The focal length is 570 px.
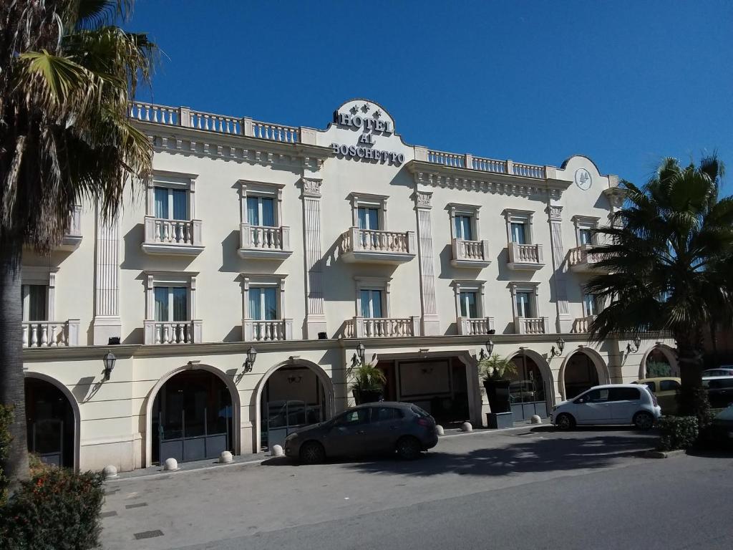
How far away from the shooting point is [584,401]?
20.2 m

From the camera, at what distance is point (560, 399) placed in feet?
78.7

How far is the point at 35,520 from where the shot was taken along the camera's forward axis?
7.25 m

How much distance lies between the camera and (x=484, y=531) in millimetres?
8195

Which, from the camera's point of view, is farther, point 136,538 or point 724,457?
point 724,457

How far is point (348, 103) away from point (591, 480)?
15.6 m

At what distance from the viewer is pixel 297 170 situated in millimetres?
20266

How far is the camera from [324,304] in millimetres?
19922

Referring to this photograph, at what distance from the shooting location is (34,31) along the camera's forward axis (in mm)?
9000

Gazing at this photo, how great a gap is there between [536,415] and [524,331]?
3393mm

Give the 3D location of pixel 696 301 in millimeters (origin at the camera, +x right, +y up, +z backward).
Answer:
(8061, -656, -14055)

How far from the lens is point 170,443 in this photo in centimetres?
1684

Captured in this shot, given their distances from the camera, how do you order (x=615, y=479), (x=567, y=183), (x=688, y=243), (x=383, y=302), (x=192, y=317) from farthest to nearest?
(x=567, y=183) → (x=383, y=302) → (x=192, y=317) → (x=688, y=243) → (x=615, y=479)

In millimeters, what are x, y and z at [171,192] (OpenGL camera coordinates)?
(-6215, 2634, -18312)

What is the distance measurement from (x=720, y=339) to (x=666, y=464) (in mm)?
37313

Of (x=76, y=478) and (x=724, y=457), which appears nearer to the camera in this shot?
(x=76, y=478)

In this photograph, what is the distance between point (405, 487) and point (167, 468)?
7.36m

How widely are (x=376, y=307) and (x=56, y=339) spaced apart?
34.0 feet

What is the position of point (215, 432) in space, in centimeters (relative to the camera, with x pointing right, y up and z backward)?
(-479, -502, -1827)

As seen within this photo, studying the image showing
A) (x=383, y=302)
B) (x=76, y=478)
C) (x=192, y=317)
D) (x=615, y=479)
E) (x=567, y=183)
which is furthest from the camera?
(x=567, y=183)

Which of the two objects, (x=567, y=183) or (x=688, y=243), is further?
(x=567, y=183)

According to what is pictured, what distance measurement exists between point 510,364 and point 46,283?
16.0 metres

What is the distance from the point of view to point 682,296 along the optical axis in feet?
46.1
